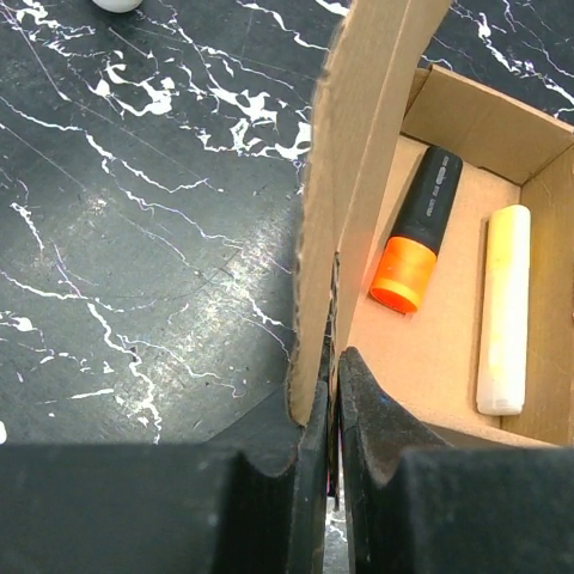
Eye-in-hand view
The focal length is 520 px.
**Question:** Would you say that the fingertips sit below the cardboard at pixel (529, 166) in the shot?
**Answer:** Yes

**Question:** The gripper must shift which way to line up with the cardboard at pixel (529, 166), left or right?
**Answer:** Right

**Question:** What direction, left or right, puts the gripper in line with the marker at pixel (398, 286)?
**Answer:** Right

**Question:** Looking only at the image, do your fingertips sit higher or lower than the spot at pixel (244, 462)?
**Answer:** Higher

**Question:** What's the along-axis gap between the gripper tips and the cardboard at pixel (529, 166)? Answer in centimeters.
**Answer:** Approx. 16.5 cm

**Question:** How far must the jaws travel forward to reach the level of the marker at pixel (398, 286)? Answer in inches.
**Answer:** Approx. 3.2 in

